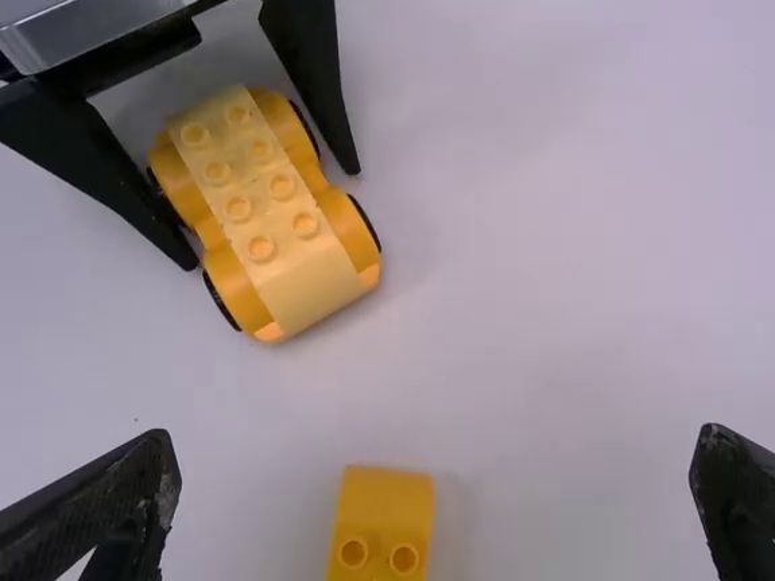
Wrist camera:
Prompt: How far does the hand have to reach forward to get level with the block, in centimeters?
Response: I'd say 4.6 cm.

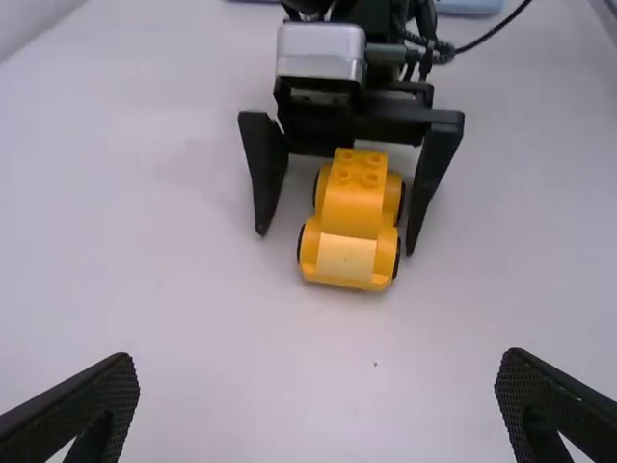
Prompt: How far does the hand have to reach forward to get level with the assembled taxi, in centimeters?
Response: I'd say 11.9 cm.

